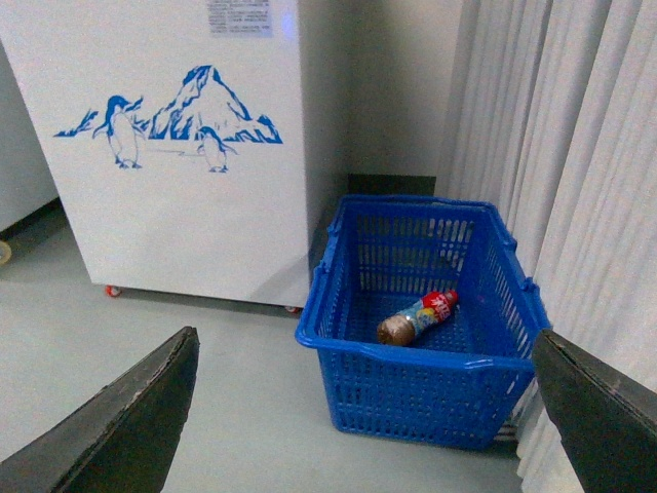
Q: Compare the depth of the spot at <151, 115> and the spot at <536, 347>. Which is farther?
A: the spot at <151, 115>
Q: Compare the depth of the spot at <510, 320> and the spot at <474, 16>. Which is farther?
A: the spot at <474, 16>
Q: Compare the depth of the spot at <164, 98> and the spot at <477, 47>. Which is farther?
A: the spot at <477, 47>
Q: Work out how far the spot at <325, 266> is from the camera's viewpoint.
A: 26.5 inches
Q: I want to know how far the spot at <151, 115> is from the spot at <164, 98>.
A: 1.6 inches
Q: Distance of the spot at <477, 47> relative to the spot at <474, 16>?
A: 2.5 inches
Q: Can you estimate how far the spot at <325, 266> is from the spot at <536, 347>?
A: 22.7 inches
